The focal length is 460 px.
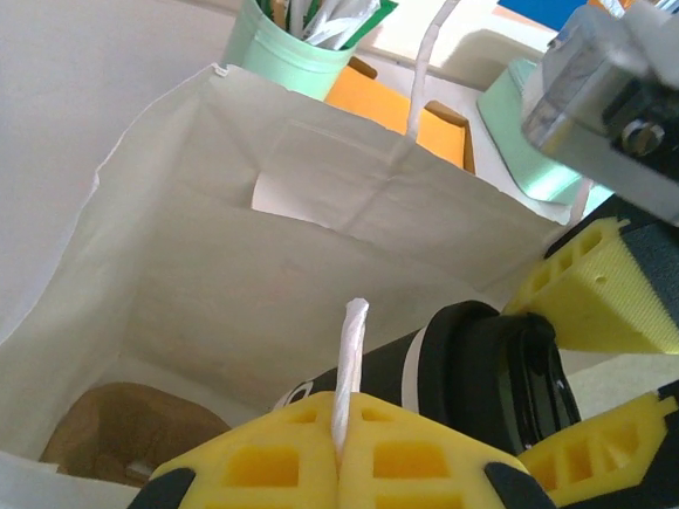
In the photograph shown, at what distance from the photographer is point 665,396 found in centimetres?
10.0

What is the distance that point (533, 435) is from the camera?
0.147 meters

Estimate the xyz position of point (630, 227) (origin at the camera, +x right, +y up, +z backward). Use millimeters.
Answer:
(94, 9, -150)

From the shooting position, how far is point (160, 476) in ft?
0.203

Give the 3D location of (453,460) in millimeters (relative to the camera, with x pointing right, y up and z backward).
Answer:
(16, -29, -66)

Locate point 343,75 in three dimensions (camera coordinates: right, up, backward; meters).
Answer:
(0.005, 0.221, -0.563)

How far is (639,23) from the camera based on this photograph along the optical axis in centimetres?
7.9

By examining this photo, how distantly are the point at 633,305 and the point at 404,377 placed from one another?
0.283 feet

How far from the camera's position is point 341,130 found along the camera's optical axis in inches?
5.98

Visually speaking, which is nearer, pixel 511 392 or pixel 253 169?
pixel 511 392

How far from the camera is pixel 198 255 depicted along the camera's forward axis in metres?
0.224

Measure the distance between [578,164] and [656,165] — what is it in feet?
0.043

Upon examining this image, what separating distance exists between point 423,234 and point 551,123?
0.098 metres

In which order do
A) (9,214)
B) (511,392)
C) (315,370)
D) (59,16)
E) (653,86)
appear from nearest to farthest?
(653,86)
(511,392)
(315,370)
(9,214)
(59,16)

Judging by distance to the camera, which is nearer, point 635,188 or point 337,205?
point 635,188

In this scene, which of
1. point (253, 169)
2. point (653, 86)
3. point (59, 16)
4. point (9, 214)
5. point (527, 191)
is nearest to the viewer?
point (653, 86)

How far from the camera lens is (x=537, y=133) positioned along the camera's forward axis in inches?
3.72

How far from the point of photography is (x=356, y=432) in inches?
2.92

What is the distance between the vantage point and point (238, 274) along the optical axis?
0.232m

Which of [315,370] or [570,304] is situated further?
[315,370]

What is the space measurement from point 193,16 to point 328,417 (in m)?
0.603

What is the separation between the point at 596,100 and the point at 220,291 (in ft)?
0.667

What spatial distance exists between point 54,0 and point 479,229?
51.8 cm
